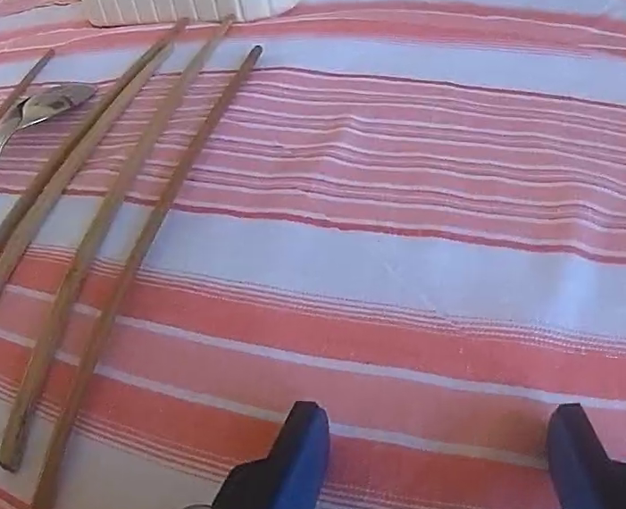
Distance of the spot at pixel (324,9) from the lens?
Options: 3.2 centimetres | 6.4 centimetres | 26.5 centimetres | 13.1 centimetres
26.5 centimetres
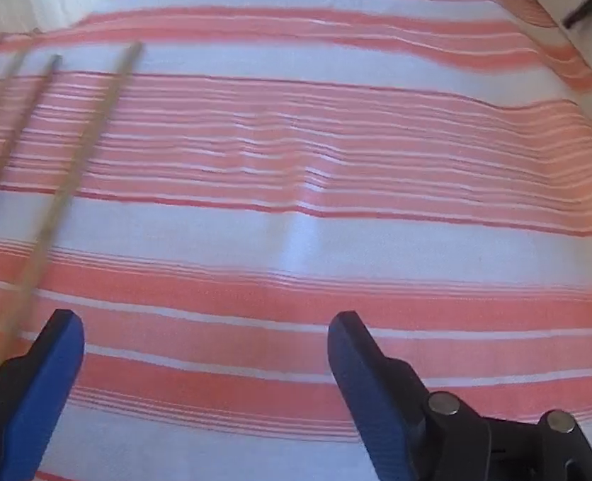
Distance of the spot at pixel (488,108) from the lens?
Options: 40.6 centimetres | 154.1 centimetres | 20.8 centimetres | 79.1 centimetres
20.8 centimetres
